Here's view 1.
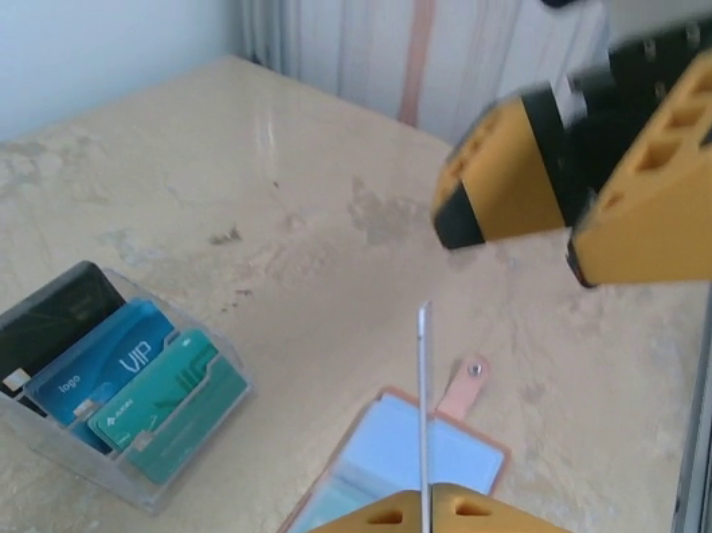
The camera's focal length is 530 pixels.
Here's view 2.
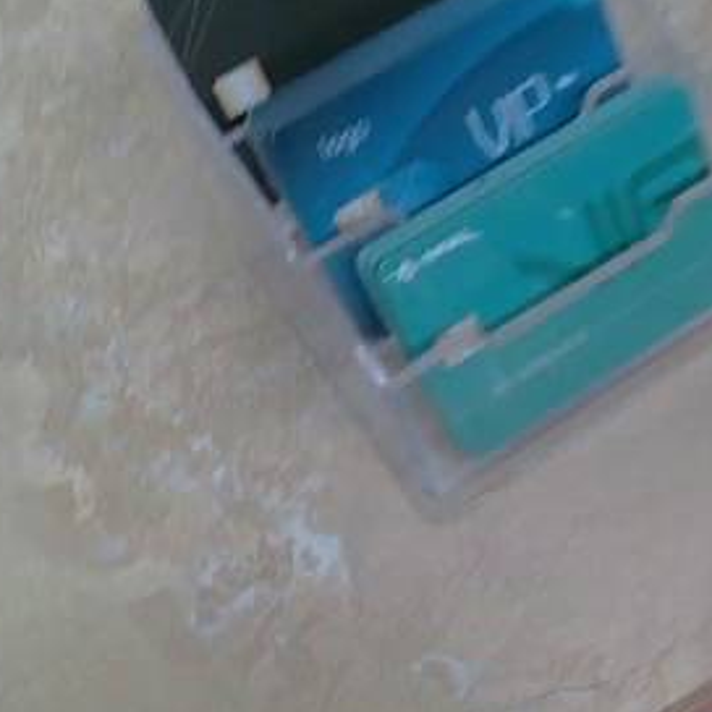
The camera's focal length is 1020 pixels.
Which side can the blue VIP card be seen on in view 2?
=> Right.
